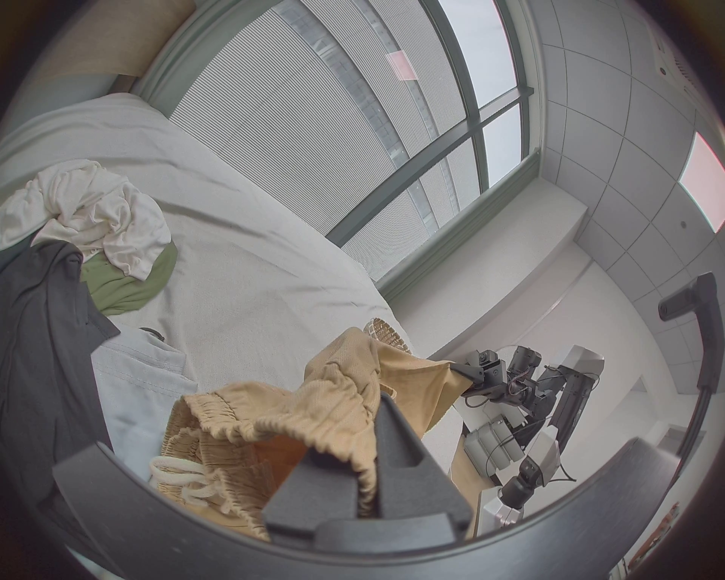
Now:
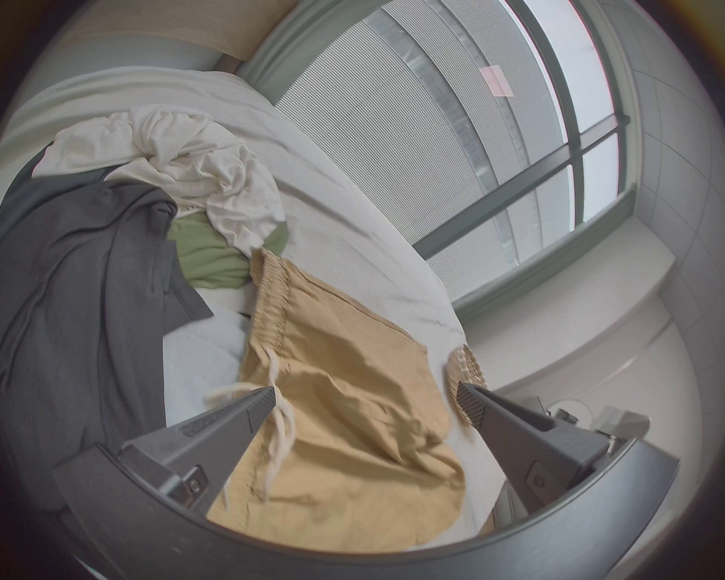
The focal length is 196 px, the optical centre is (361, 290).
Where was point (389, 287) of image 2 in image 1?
[290, 281]
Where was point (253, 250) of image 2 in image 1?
[145, 275]
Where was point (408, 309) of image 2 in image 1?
[313, 297]
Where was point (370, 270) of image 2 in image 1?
[267, 268]
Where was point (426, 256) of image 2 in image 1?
[340, 243]
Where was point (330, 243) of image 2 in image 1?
[221, 251]
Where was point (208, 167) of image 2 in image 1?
[99, 214]
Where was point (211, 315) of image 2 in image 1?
[119, 333]
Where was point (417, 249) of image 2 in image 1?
[331, 234]
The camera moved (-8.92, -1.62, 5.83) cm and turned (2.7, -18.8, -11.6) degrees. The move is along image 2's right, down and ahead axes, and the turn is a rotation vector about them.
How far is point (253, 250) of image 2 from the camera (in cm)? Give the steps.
In image 1: (145, 275)
Lens distortion: too large to triangulate
Depth ~ 21.4 cm
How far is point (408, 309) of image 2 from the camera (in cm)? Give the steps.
In image 1: (313, 297)
Lens distortion: small
Corrected for the turn = (313, 297) rotated by (-2.7, 18.8, 11.6) degrees = (376, 303)
Disparity in x = 376 - 408 = -32 px
Pixels from centre = 376 - 361 = 15 px
Depth = (focal length * move right - pixels from centre * move ahead) / disparity = (196 * (-8.92) - 15 * 5.83) / (-32) = (-1748.32 - 87.45) / (-32) = -1835.77 / (-32) = 57.4 cm
